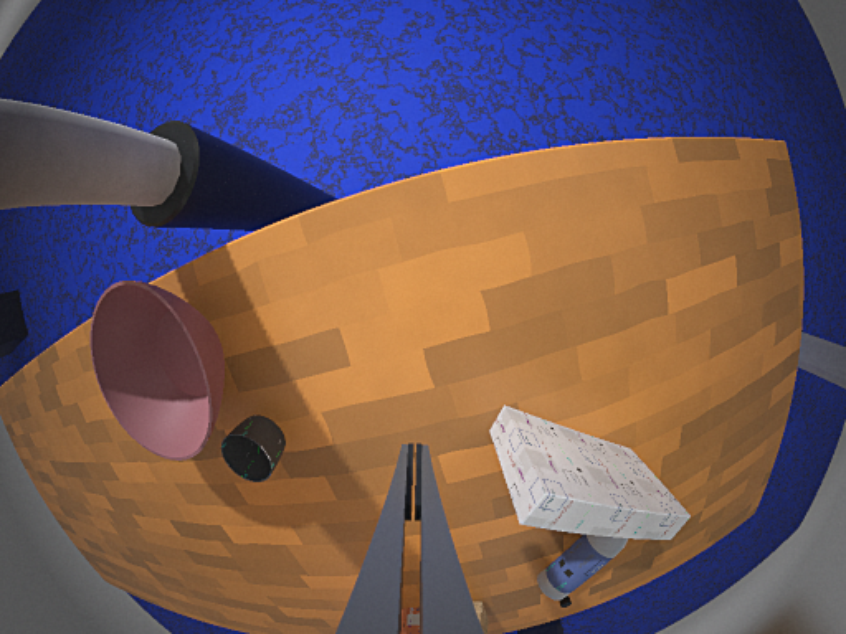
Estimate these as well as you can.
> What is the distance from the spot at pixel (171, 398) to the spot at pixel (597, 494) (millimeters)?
338
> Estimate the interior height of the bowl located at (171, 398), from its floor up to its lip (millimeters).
59
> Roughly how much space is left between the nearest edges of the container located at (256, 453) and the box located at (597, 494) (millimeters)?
167
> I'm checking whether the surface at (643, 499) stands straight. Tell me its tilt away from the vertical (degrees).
0
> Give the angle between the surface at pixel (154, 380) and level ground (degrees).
59
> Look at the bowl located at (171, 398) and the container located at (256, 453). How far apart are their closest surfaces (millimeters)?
13
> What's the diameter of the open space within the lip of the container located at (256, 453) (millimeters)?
45
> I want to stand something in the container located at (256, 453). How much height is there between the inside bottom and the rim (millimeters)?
33
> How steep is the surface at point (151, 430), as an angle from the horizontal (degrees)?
70
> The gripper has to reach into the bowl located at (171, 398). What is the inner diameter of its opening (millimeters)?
135
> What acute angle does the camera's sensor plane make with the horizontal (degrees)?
12
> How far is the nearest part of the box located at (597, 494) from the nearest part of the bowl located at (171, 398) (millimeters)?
193
